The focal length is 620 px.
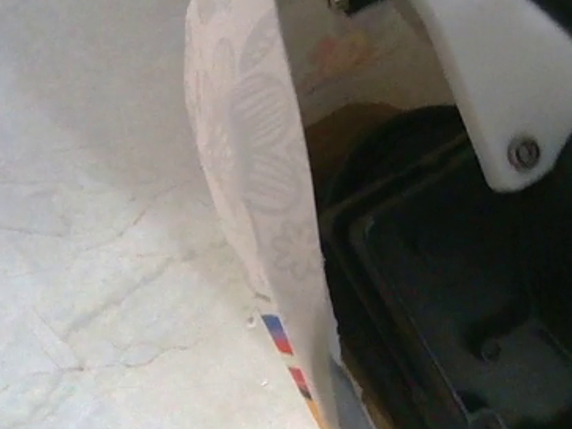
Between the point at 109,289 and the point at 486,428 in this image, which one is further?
the point at 109,289

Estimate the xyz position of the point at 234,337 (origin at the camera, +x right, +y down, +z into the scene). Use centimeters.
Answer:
(-2.7, 6.7, 33.6)

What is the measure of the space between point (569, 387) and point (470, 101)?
59 mm

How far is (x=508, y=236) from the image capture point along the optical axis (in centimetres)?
11.1

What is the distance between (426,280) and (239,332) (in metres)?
0.24

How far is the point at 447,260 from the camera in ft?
0.36

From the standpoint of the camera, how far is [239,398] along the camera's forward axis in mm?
335

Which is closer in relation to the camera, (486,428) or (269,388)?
(486,428)

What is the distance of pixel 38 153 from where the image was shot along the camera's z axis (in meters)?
0.32

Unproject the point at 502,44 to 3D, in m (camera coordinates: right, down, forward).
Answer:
(0.037, -0.029, 0.103)

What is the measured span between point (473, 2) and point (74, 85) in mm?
264

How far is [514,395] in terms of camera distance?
111 millimetres

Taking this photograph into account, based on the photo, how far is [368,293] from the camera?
12.0cm

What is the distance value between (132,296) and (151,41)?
0.13 metres

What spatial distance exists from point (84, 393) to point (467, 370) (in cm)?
25.7

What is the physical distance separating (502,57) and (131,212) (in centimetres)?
25.5

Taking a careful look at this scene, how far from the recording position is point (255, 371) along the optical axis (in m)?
0.34

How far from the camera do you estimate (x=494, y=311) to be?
0.11 metres

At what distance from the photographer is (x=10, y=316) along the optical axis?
1.031 feet

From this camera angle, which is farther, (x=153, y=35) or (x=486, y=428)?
(x=153, y=35)

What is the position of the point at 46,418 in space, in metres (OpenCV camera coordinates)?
(-0.118, 0.102, 0.315)
